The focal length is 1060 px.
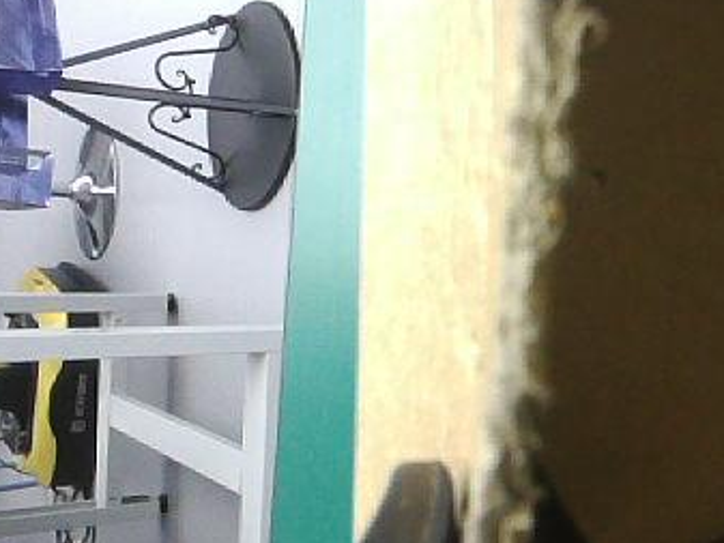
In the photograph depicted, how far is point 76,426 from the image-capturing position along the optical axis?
130.99 inches

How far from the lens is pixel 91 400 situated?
3.338 meters

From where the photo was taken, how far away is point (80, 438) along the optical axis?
333.6 centimetres

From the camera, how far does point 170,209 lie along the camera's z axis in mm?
3082

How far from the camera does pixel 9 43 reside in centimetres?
230.7

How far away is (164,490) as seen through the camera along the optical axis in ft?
10.762

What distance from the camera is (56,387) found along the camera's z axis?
3.268m

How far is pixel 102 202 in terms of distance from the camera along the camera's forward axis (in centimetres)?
350.5
